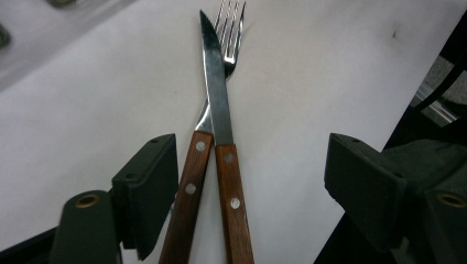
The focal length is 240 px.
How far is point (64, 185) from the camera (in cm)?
13.8
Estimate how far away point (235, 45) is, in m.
0.189
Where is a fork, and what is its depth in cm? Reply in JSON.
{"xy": [181, 231], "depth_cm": 13.4}
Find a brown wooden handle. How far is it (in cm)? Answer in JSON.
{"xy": [237, 239], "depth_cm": 13.9}
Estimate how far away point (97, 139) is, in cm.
14.9
